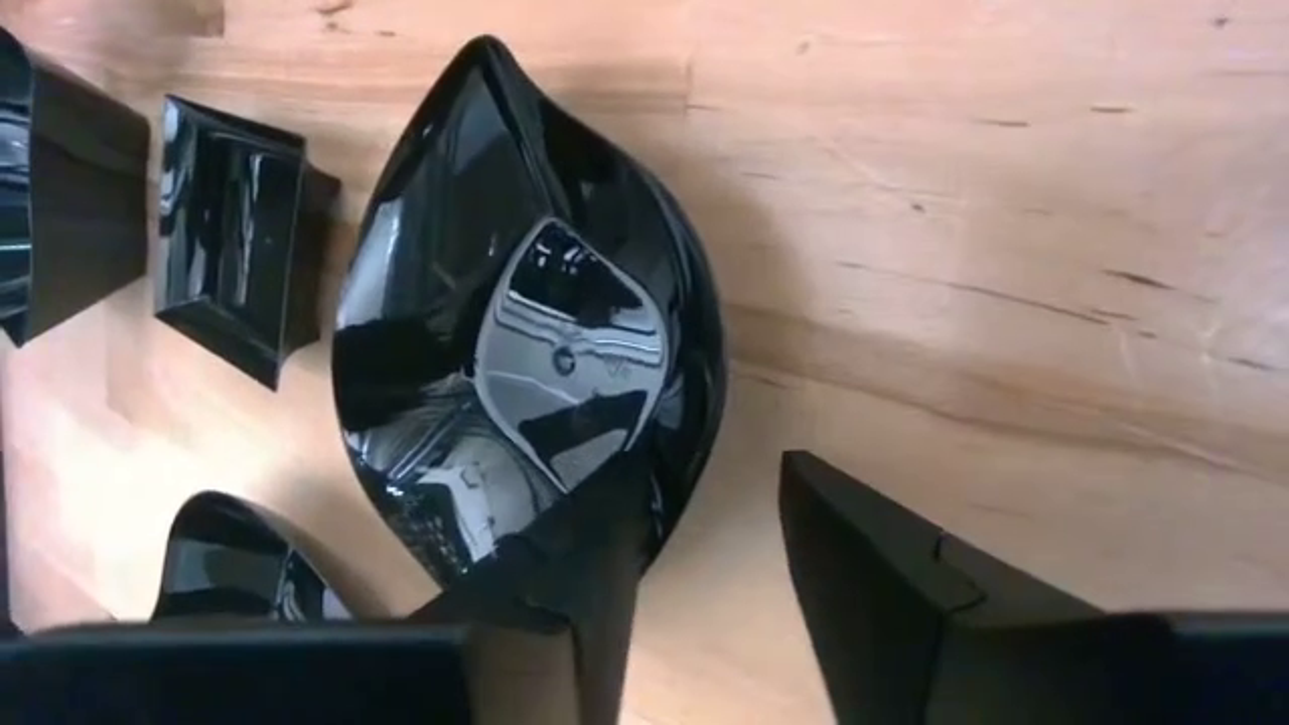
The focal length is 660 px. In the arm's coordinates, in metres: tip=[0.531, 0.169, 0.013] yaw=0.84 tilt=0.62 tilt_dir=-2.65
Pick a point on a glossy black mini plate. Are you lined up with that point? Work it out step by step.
Glossy black mini plate: at (248, 198)
Spot straight below the gripper: (719, 472)
Error right in the image ≈ -0.127 m
Error up in the image ≈ 0.050 m
Image right, in the arm's axes = (cos(yaw), sin(yaw)) = (cos(0.84), sin(0.84)) = (0.667, 0.745)
Image up, in the arm's axes = (-sin(yaw), cos(yaw)) = (-0.745, 0.667)
Move = error right × image right + error up × image up = -0.127 × (0.667, 0.745) + 0.050 × (-0.745, 0.667) = (-0.122, -0.061) m
Target = tip + move = (0.531, 0.169) + (-0.122, -0.061) = (0.409, 0.108) m
Length of the move = √((-0.122)² + (-0.061)²) = 0.136 m
Lined up (within 0.02 m)? 0.136 ≥ 0.02, so no
